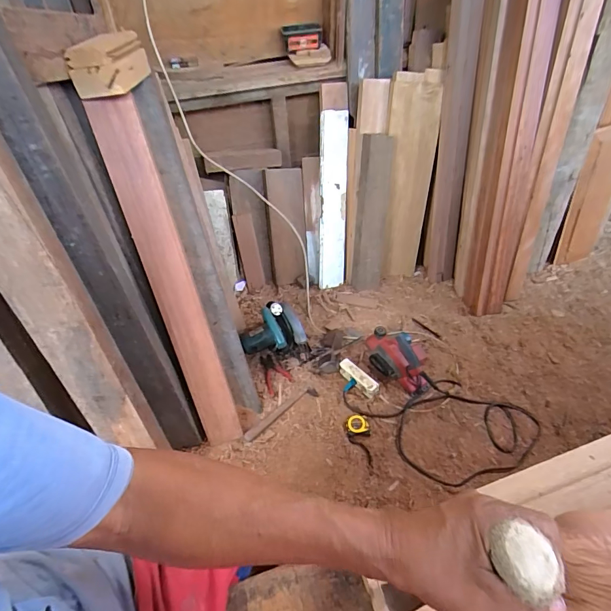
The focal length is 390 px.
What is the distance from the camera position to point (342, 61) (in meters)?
1.410

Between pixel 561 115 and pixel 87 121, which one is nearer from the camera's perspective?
pixel 87 121

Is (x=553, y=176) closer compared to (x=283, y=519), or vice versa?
(x=283, y=519)

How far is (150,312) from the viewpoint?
3.414 ft

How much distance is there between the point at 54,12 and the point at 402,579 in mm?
1009

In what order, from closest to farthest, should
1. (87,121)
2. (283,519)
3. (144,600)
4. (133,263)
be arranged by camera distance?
(283,519) → (144,600) → (87,121) → (133,263)

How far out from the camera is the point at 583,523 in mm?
414

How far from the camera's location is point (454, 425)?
4.083 feet

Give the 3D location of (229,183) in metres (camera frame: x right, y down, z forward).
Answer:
(-0.294, -0.475, 1.501)

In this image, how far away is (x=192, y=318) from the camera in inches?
41.54

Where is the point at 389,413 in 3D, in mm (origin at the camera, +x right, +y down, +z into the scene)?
(275, 354, 1261)

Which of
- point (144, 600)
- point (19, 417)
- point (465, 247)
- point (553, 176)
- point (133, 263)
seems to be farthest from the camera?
point (465, 247)

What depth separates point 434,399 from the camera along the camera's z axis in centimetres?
128.4

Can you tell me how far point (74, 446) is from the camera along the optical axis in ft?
0.899

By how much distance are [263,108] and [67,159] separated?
0.858 meters

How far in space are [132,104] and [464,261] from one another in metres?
1.321

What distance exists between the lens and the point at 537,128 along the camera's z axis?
1319 mm

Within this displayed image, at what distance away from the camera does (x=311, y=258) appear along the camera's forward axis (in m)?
1.689

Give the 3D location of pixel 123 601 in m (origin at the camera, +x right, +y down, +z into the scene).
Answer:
(-0.183, 0.298, 0.388)

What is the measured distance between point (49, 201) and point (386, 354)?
1047 mm

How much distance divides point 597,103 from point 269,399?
1.517 meters

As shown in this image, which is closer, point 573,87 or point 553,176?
point 573,87

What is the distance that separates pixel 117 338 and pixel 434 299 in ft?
4.003
